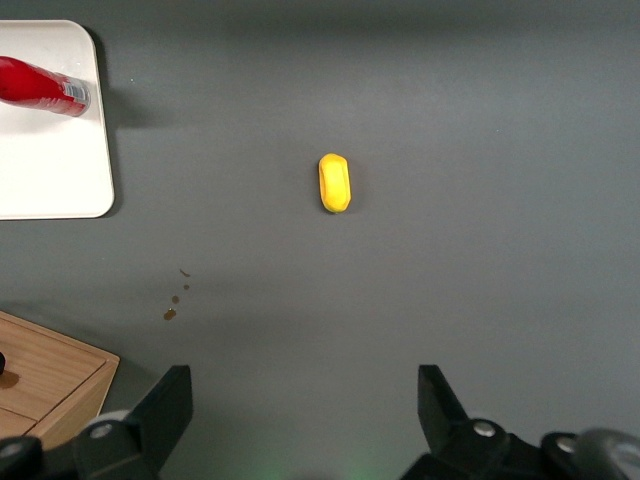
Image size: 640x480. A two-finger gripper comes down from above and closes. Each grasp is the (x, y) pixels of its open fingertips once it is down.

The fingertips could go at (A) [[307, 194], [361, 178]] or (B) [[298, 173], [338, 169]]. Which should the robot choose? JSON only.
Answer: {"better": "A", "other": "finger_hits_object"}

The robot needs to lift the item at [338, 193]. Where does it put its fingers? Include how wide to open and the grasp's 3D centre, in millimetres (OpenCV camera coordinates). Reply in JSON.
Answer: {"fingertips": [[313, 185], [355, 180]], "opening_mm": 60, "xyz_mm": [14, -83, 554]}

